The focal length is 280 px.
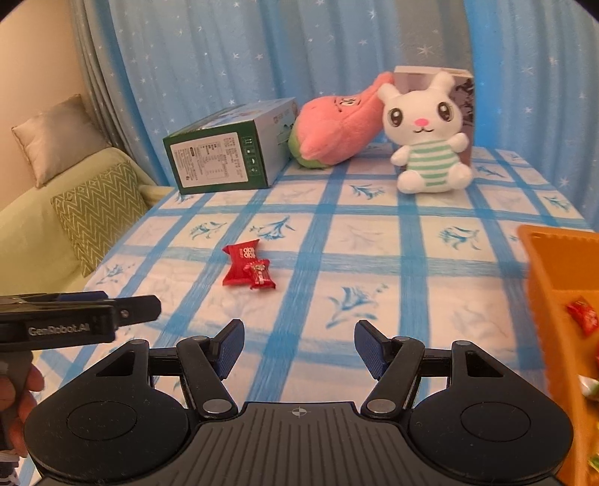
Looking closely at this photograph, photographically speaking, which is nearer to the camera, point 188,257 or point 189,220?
point 188,257

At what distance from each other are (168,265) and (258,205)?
0.17 metres

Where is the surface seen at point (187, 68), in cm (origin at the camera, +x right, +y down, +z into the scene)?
(-40.9, -70.1, 79.4)

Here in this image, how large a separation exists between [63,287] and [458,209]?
1.42m

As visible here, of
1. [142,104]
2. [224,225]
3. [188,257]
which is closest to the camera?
[188,257]

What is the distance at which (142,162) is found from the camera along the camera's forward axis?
1213 mm

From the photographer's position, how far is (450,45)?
40.7cm

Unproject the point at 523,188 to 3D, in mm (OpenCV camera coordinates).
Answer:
(403, -127, 371)

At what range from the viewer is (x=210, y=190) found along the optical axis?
20.43 inches

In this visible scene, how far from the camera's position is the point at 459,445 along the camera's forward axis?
0.130 ft

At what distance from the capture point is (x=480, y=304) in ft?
0.77

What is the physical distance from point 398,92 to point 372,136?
4.38 inches

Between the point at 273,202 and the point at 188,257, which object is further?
the point at 273,202

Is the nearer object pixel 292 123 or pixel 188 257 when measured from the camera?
pixel 188 257

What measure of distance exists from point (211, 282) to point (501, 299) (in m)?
0.33

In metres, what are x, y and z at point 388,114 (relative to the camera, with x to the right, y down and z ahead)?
(0.136, -0.218, 0.367)

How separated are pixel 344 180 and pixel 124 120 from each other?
1227mm

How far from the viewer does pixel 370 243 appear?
33.0 centimetres

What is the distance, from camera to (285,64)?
26.46 inches

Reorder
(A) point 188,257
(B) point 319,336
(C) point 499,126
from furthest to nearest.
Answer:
(C) point 499,126, (A) point 188,257, (B) point 319,336

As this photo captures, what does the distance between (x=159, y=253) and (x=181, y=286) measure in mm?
102

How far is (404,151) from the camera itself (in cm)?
37.7

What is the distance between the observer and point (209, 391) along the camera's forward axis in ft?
0.20
